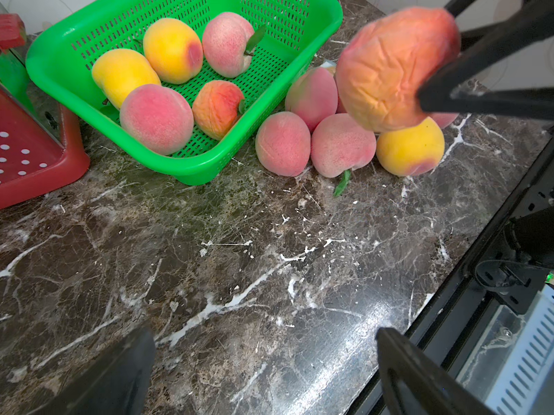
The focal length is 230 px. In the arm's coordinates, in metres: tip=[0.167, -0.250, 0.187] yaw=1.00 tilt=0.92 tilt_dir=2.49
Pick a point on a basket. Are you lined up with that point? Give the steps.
Basket: at (105, 26)
Going straight down, the gripper lands at: (248, 329)
Gap right in the image ~ -0.201 m
Gap up in the image ~ 0.340 m
Image right, in the arm's axes = (cos(yaw), sin(yaw)) = (cos(1.00), sin(1.00)) = (0.540, 0.841)
Image up, in the arm's axes = (-sin(yaw), cos(yaw)) = (-0.841, 0.540)
Move = gap right * image right + gap up * image up = -0.201 * (0.540, 0.841) + 0.340 * (-0.841, 0.540) = (-0.394, 0.015) m
Goal = tip + move = (0.167, -0.250) + (-0.394, 0.015) = (-0.227, -0.235) m
Distance to move = sqrt((-0.394)**2 + 0.015**2) = 0.394 m
Lined up (within 0.02 m)? 0.394 >= 0.02, so no
